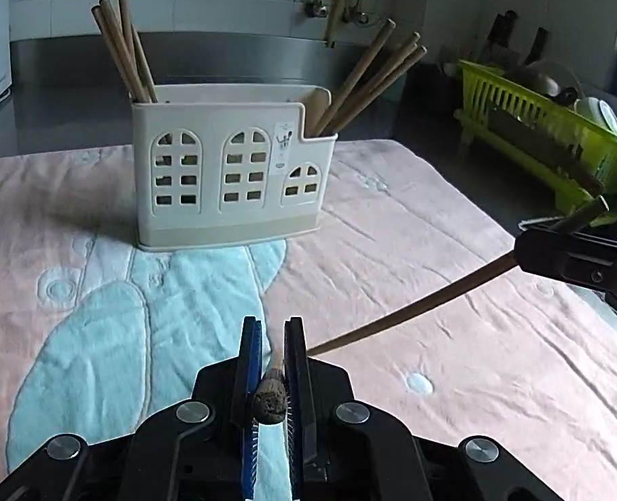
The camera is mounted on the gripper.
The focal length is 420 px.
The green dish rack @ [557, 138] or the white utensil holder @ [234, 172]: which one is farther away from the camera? The green dish rack is further.
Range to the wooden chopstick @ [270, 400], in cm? The camera is 8.6cm from the wooden chopstick @ [270, 400].
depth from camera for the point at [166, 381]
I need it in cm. Depth: 26.8cm.
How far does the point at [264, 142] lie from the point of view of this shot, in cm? It's about 36.0cm away.
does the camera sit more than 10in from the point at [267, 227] Yes.
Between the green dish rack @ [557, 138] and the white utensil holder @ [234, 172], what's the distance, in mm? Looks like 618mm.
